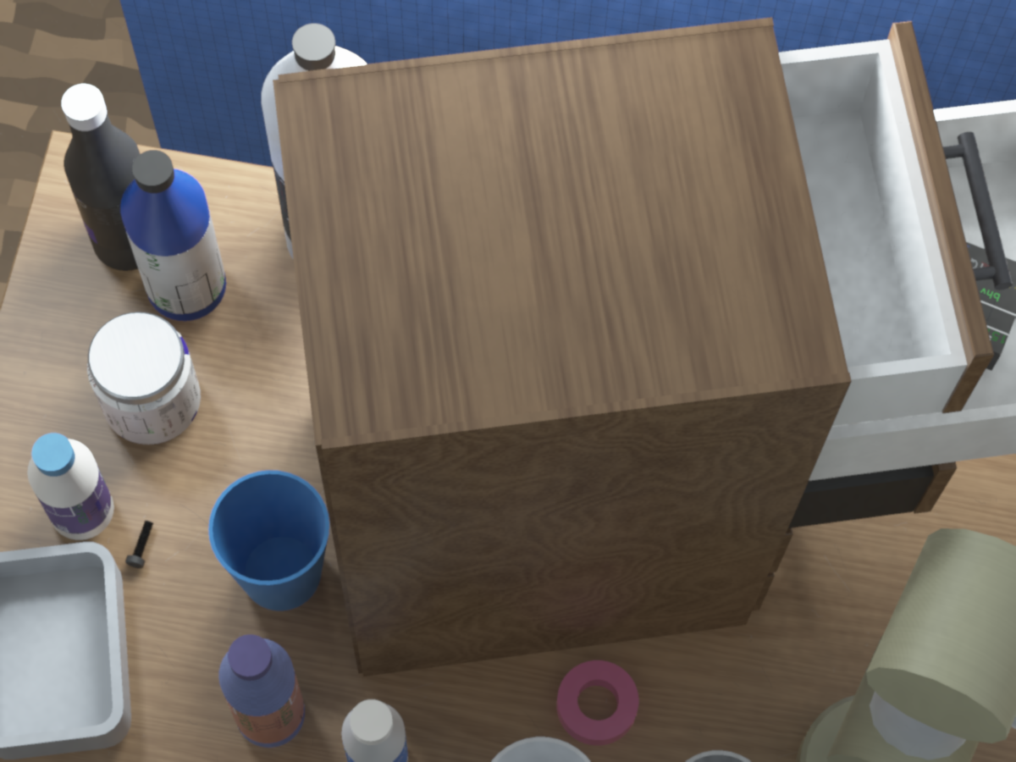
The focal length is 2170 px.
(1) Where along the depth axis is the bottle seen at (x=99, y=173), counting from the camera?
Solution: About 1.66 m
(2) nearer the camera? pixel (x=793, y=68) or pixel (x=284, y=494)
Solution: Pixel (x=793, y=68)
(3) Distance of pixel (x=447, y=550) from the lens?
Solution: About 1.42 m
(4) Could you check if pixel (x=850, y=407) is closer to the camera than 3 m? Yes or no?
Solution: Yes
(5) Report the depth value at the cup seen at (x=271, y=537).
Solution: About 1.72 m
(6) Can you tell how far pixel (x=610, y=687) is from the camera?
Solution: About 1.67 m
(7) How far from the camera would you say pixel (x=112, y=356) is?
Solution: About 1.67 m
